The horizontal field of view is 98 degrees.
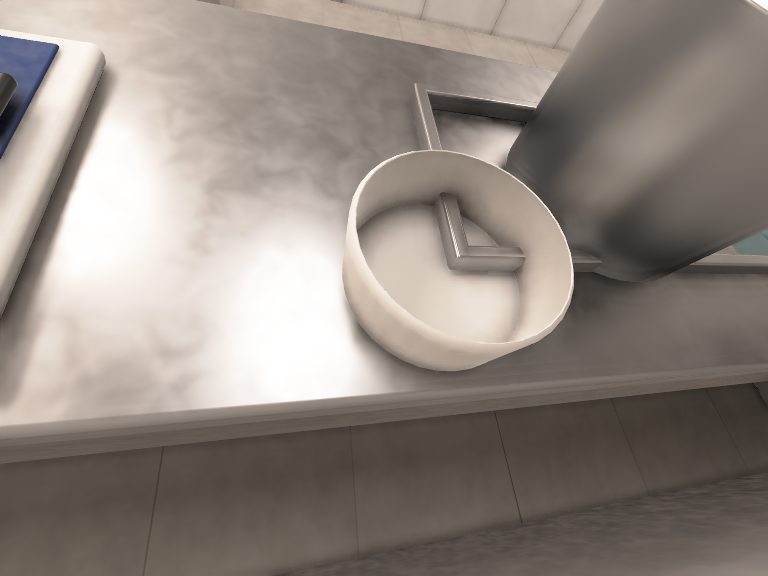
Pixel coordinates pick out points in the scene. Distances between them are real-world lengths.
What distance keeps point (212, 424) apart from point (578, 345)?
0.475 metres

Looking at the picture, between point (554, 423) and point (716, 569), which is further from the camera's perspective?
point (554, 423)

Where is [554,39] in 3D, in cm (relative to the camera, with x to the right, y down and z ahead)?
(153.7, -224.0, 300.0)

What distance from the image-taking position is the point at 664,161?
372 mm

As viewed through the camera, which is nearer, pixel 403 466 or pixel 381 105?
pixel 381 105

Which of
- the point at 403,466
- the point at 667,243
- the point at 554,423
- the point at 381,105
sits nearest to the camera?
the point at 667,243

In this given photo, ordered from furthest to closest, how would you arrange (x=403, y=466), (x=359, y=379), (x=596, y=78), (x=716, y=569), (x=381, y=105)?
1. (x=403, y=466)
2. (x=716, y=569)
3. (x=381, y=105)
4. (x=596, y=78)
5. (x=359, y=379)

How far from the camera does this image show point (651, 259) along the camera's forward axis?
477mm

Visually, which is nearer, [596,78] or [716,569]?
[596,78]

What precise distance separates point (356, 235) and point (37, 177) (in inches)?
14.37

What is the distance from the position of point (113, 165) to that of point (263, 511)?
106.2 cm

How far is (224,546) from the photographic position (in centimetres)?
99.0

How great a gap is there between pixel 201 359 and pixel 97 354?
0.095 meters

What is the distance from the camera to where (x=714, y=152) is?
34.2 centimetres

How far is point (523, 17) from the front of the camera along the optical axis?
281.2 centimetres

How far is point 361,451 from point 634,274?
3.344 ft

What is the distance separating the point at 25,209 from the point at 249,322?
0.258 metres

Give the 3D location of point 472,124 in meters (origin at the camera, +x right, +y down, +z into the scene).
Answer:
(0.172, -0.318, 0.648)

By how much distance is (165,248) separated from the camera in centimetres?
39.4

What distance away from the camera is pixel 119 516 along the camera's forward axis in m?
0.967

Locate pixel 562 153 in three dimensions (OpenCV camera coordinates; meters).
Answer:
(0.248, -0.187, 0.462)

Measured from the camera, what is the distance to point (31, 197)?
0.359m

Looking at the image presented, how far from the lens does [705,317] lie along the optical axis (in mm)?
552
